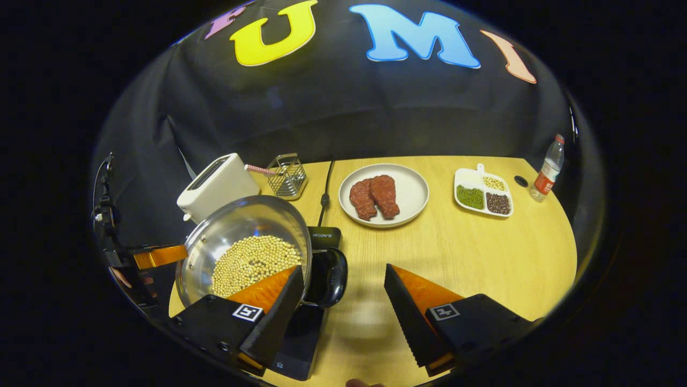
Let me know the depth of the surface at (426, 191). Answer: ~35.0 centimeters
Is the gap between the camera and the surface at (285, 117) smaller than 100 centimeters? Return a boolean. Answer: true
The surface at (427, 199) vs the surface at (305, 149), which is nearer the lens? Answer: the surface at (427, 199)
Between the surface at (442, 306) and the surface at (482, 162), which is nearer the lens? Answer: the surface at (442, 306)
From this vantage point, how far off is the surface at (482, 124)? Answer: ~38.1 centimeters
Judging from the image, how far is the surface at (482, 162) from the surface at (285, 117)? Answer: ~67.0 centimeters
